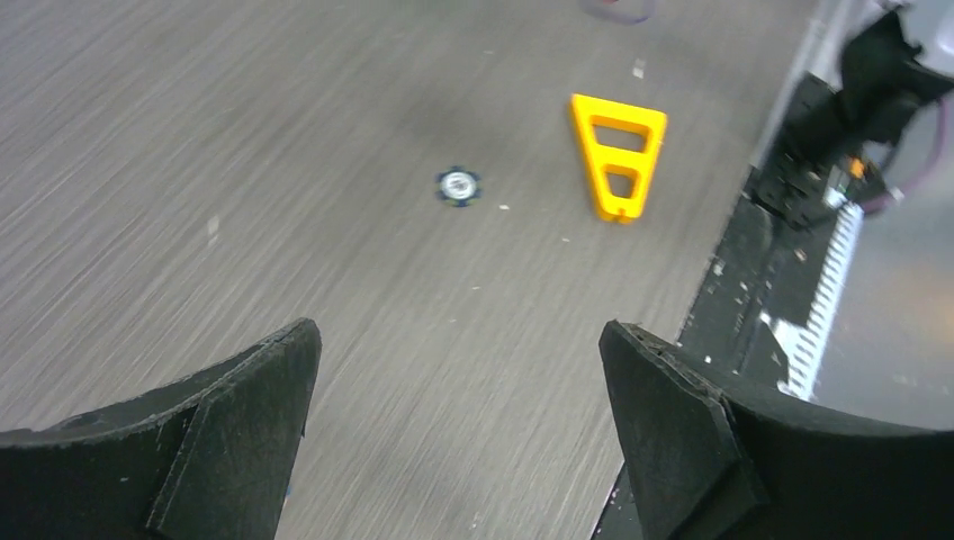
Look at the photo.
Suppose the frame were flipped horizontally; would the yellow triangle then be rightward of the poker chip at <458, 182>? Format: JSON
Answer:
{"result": "no"}
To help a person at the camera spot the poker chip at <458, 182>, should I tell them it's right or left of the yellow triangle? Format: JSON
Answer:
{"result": "left"}
